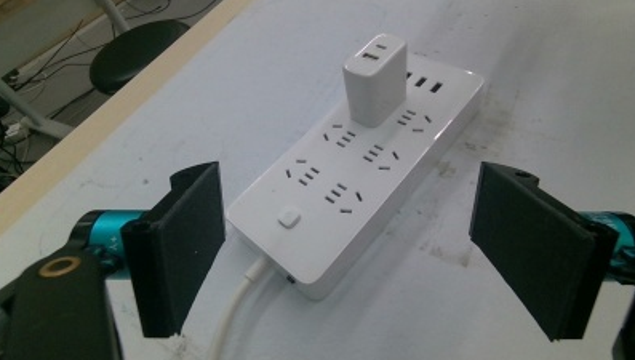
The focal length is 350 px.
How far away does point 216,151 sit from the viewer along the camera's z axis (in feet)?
1.056

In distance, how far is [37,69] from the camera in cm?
203.1

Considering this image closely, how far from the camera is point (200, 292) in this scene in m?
0.239

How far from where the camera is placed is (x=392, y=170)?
0.773 feet

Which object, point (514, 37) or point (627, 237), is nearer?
point (627, 237)

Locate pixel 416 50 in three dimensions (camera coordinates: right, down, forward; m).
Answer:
(0.105, -0.137, 0.364)

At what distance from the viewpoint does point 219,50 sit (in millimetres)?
434

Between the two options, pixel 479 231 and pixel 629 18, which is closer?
pixel 479 231

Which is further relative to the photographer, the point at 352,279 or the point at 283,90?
the point at 283,90

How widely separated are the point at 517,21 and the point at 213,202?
397mm

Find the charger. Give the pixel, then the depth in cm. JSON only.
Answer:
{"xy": [375, 79], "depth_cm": 23.1}

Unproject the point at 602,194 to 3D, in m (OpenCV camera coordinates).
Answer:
(0.188, 0.010, 0.228)

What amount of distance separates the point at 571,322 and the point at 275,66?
37.0 cm

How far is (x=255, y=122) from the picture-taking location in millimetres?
337

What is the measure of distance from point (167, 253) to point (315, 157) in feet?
0.614

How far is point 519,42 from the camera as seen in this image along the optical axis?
341 mm

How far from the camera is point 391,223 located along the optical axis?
0.797 feet

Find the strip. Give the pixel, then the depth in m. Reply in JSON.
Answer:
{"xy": [354, 180], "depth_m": 0.236}

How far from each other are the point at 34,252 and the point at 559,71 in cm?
48.2
